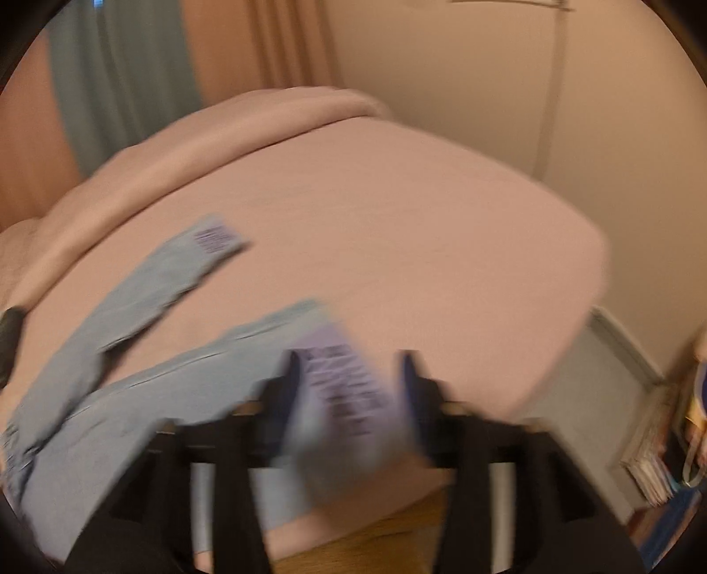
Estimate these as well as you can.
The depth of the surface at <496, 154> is 671 mm.
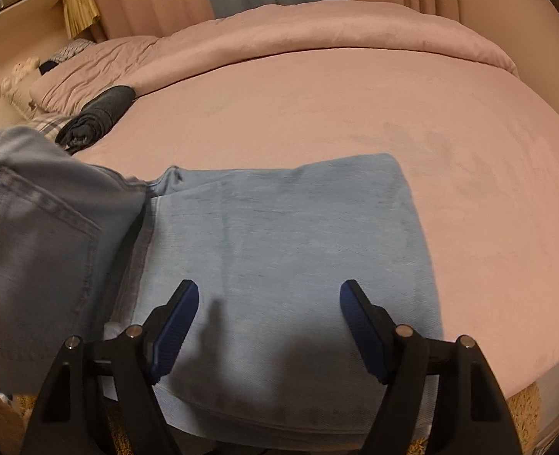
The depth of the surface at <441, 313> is 113 mm.
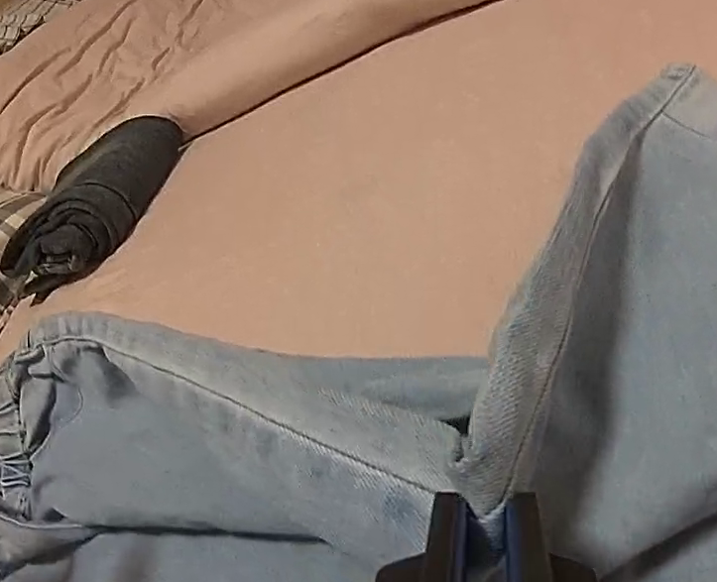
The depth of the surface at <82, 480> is 294 mm.
